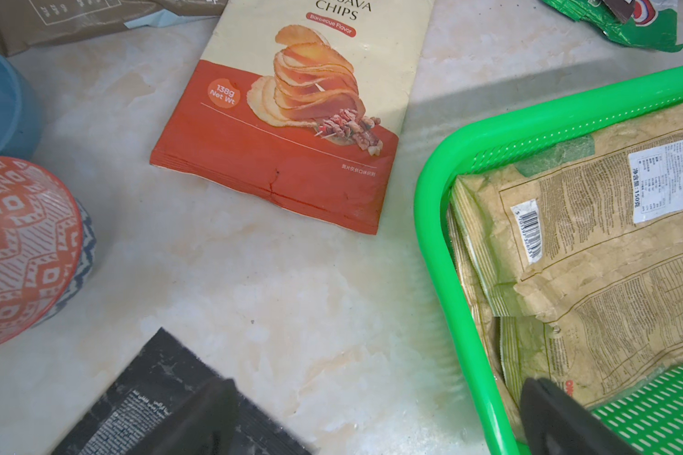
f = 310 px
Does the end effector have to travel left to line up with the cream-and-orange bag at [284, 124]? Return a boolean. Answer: True
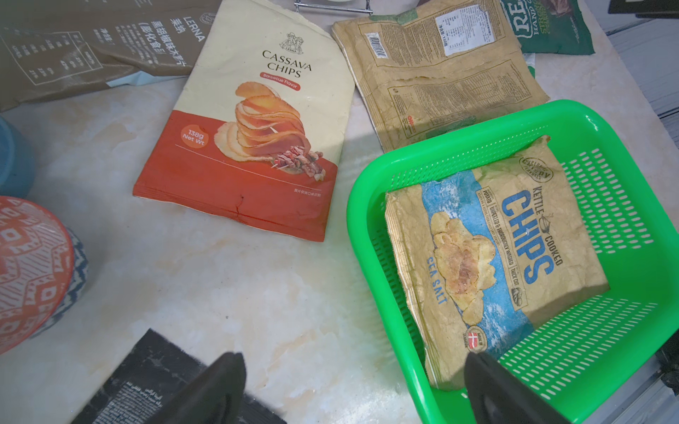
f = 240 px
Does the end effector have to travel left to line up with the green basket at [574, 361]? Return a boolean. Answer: False
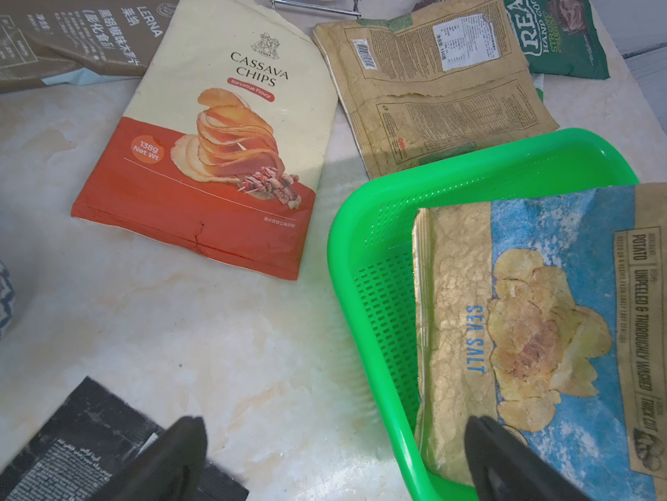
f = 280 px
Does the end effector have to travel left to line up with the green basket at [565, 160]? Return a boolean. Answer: False
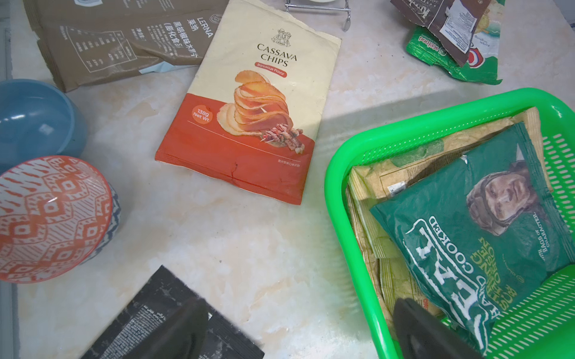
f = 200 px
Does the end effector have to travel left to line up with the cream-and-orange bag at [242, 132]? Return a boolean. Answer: True
